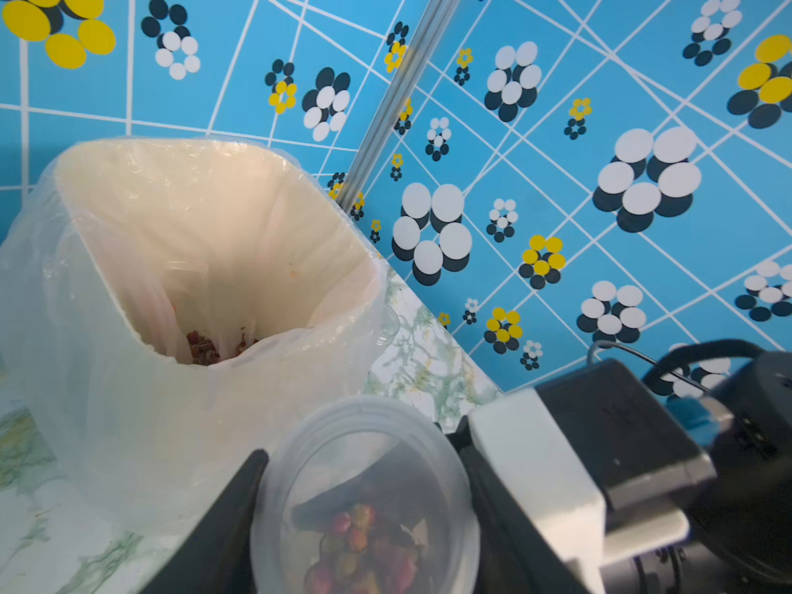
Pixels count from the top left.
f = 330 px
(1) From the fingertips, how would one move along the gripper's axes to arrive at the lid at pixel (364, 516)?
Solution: Right: 0.1 cm, down: 0.1 cm, back: 1.2 cm
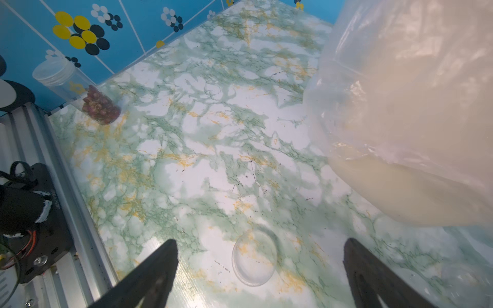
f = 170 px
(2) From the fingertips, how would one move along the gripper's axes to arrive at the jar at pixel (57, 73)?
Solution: Left: 33.8 cm, up: 6.7 cm, forward: 24.8 cm
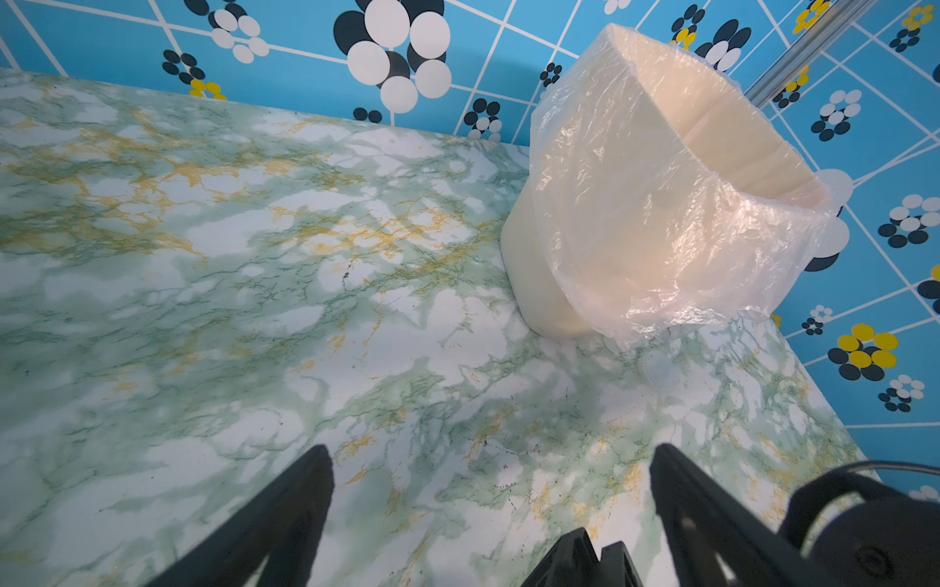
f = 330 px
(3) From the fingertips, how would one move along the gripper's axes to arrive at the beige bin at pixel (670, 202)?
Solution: Right: 12.4 cm, up: 2.9 cm, forward: 15.5 cm
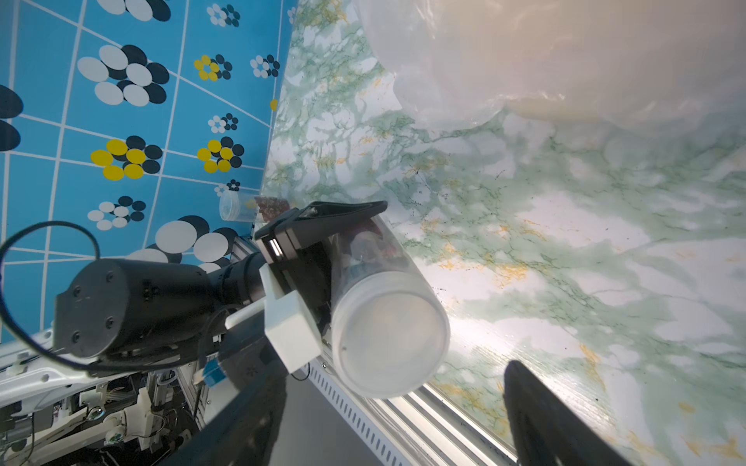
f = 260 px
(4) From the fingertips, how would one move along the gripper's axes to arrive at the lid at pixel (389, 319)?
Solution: Right: 0.0 cm, up: 0.7 cm, forward: 1.9 cm
